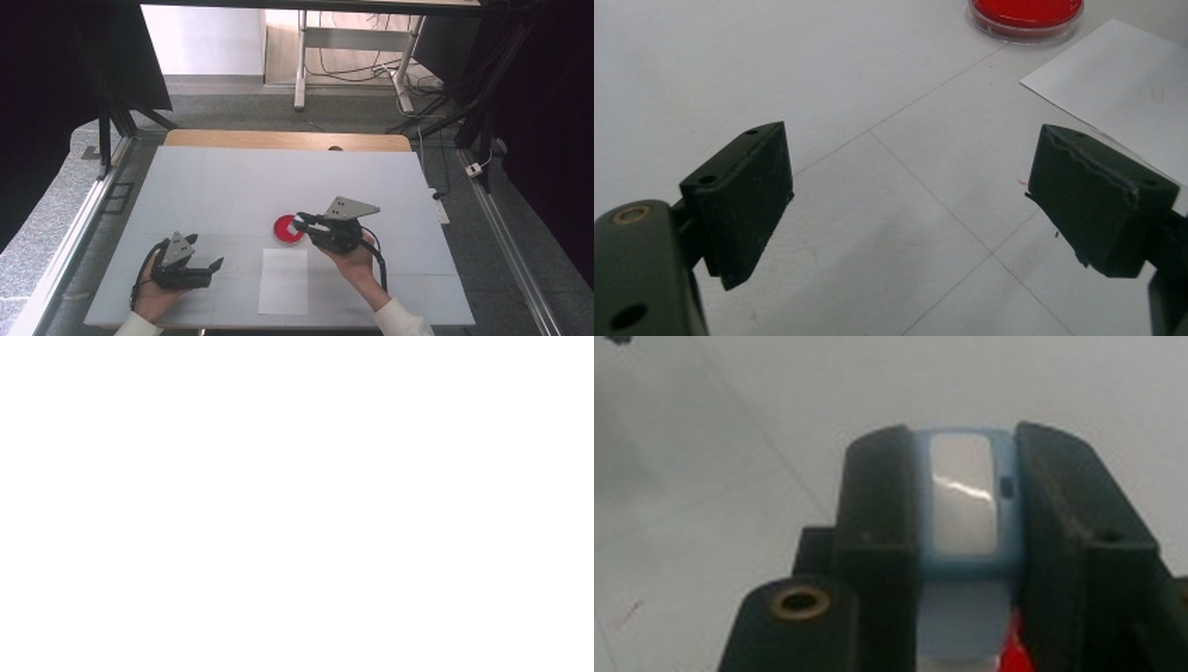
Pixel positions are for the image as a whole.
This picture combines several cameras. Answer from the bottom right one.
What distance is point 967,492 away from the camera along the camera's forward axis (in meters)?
0.093

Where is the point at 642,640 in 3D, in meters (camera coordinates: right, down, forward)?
(-0.086, 0.047, 0.257)

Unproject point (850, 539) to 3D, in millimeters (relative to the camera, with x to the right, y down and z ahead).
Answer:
(-4, 4, 76)

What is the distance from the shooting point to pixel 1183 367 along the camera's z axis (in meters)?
0.352

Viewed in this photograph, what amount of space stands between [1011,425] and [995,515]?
0.801 feet

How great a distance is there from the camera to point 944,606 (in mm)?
93

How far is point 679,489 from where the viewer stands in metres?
0.311

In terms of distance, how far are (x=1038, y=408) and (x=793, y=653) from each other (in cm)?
28.7

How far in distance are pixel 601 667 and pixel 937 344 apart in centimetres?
22.3

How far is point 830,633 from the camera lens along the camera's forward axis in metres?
0.067

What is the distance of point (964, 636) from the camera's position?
98 mm

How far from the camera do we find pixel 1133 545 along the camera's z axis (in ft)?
0.241

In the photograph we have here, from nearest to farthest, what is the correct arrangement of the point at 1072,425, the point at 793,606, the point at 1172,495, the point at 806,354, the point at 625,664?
the point at 793,606 < the point at 625,664 < the point at 1172,495 < the point at 1072,425 < the point at 806,354

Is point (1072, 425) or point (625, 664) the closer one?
point (625, 664)

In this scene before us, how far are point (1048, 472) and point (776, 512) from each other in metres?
0.219

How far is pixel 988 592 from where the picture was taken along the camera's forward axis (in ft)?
0.301

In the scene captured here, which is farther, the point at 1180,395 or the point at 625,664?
the point at 1180,395
